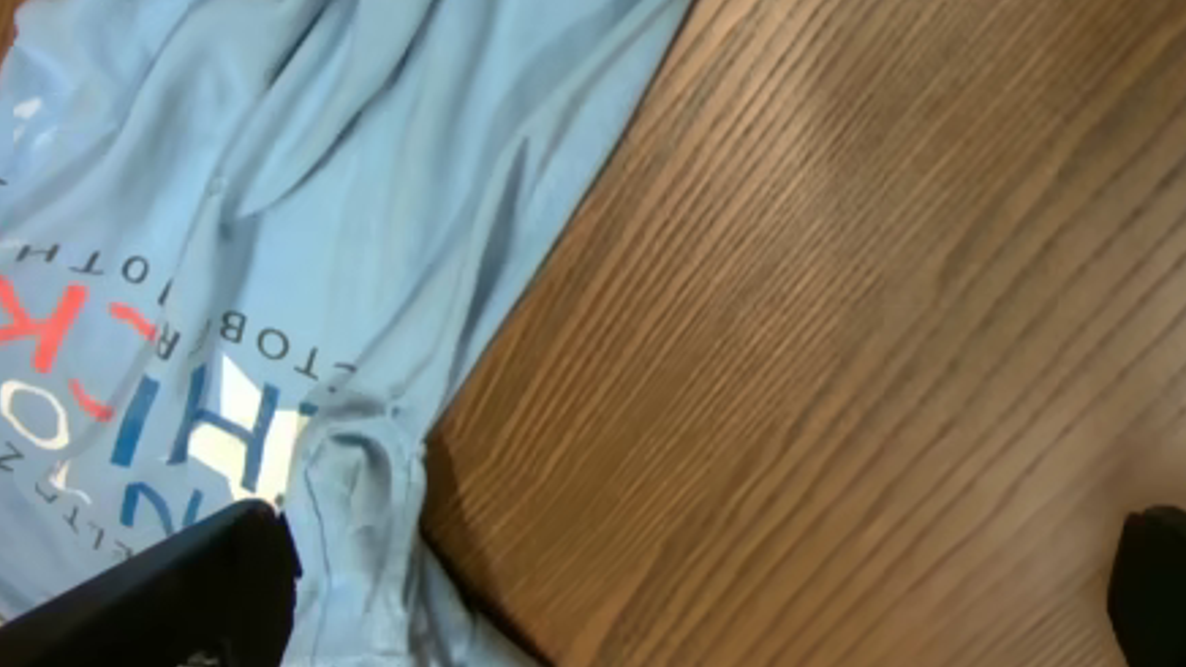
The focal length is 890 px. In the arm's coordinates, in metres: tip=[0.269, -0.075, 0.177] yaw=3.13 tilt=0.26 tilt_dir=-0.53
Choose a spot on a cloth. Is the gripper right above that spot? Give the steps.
Cloth: pixel (186, 270)
Going straight down, the gripper lands at: (843, 165)
Gap right in the picture ≈ -0.246 m
Gap up in the picture ≈ -0.056 m
Picture right, in the arm's axes = (cos(yaw), sin(yaw)) = (cos(3.13), sin(3.13)) = (-1.000, 0.012)
Picture up, in the arm's axes = (-sin(yaw), cos(yaw)) = (-0.012, -1.000)
Move = gap right * picture right + gap up * picture up = -0.246 * (-1.000, 0.012) + (-0.056) * (-0.012, -1.000) = (0.247, 0.053) m
New position = tip + move = (0.269, -0.075) + (0.247, 0.053) = (0.516, -0.022) m
Distance to move = sqrt(0.247^2 + 0.053^2) = 0.253 m
Lined up (within 0.02 m)? 0.253 >= 0.02, so no
